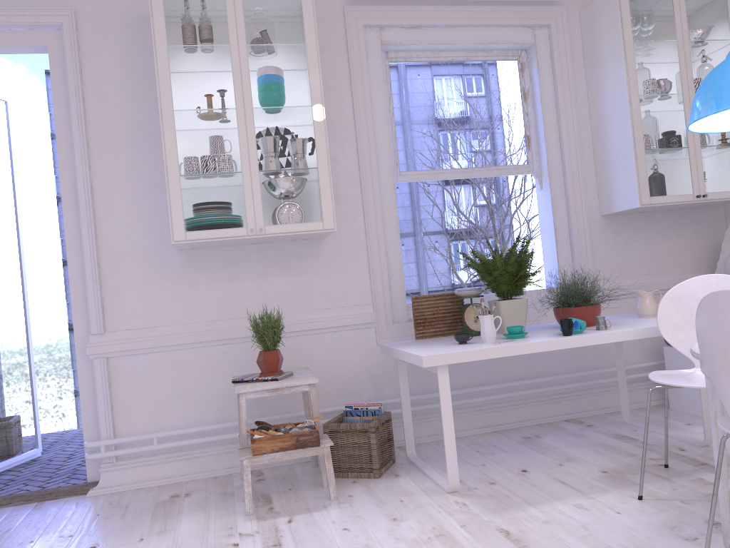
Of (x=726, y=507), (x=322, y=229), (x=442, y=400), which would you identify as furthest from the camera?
(x=322, y=229)

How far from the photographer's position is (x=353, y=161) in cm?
370

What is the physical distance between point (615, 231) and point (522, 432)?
1.44m

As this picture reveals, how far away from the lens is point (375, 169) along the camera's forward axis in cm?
373

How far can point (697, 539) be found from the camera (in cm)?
209

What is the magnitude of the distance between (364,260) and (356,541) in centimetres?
172

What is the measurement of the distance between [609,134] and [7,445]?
420 centimetres

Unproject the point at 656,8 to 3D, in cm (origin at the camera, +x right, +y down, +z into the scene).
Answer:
(172, -157, 374)

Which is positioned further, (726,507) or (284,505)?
(284,505)

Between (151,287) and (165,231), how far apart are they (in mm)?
316

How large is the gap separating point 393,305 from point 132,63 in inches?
78.2

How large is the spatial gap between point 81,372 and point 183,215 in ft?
3.49

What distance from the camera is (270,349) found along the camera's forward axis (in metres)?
3.07

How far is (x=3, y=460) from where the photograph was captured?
3904 millimetres

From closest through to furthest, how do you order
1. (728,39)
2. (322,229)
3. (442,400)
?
1. (442,400)
2. (322,229)
3. (728,39)

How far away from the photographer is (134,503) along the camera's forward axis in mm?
3069

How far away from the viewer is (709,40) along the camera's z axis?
3.82 meters

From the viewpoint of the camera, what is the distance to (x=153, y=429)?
340cm

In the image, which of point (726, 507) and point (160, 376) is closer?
point (726, 507)

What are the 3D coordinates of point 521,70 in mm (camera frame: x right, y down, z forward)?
(1020, -1322, 4120)

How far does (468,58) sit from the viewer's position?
4042 millimetres

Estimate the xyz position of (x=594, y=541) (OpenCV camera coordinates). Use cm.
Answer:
(78, 91, 216)

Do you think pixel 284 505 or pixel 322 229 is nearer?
pixel 284 505
